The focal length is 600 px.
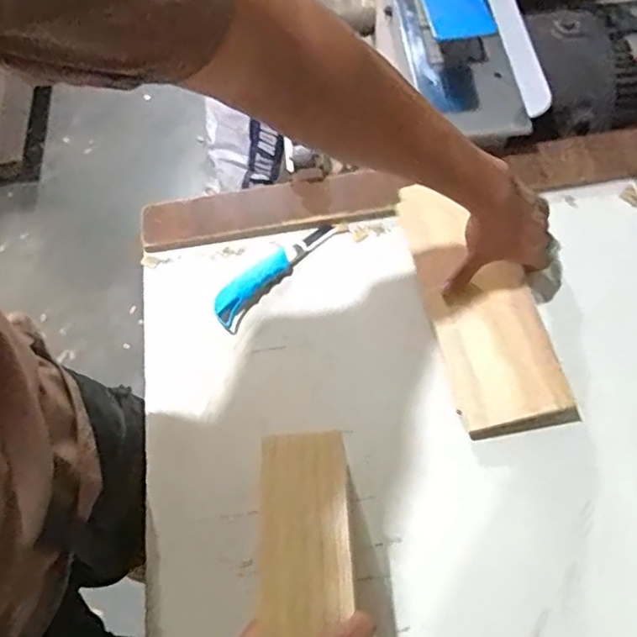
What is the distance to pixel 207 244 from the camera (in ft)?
2.585

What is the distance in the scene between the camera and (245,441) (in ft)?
2.206

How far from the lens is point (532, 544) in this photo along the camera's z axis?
60.7 cm

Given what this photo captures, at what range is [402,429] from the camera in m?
0.671

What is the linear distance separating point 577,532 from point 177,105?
1.968 meters

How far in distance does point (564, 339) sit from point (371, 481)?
11.83 inches

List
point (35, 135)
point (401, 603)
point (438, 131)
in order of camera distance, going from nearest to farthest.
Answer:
point (438, 131) → point (401, 603) → point (35, 135)

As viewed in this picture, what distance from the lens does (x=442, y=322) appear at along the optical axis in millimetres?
702

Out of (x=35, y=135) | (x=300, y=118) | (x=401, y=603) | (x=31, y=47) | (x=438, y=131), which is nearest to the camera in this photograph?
(x=31, y=47)

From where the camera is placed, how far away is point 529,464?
25.09 inches

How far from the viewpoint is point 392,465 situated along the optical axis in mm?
657

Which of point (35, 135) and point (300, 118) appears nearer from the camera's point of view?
point (300, 118)

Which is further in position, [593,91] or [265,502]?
[593,91]

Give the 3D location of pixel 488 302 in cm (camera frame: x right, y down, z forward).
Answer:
(19.6, -1.9, 68.9)

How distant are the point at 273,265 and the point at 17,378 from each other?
15.48 inches

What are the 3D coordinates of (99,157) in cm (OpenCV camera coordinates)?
(-77.3, -56.8, 211.3)

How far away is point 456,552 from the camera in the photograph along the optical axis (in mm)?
611

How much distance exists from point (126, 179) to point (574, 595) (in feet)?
6.281

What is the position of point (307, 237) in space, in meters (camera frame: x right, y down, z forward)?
(-0.014, -0.108, 0.797)

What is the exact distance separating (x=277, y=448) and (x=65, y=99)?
201.1 cm

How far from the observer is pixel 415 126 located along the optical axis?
49.9 centimetres

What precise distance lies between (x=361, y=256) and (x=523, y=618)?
0.448 metres
